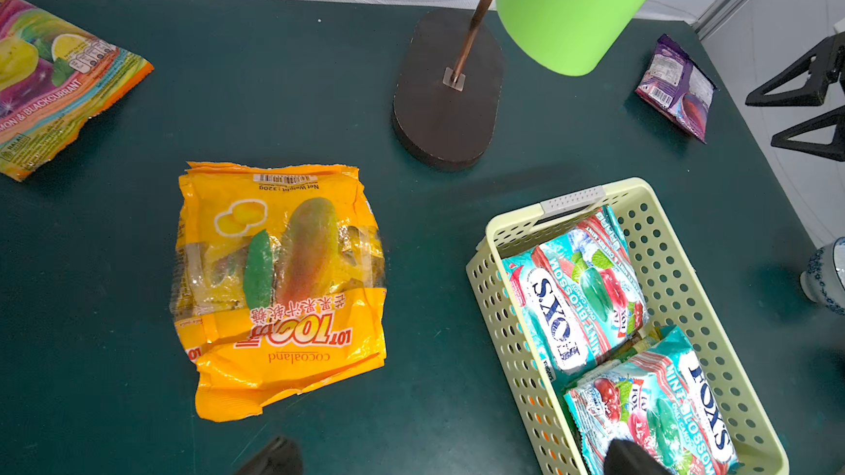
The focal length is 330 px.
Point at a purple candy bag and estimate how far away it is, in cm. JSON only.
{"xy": [677, 89], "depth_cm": 50.8}
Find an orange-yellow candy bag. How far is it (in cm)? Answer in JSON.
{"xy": [278, 277], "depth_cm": 24.4}
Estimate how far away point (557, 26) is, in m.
0.186
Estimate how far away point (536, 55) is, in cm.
19.9
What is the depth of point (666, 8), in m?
0.596
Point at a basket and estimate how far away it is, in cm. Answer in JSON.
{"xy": [677, 299], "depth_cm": 34.4}
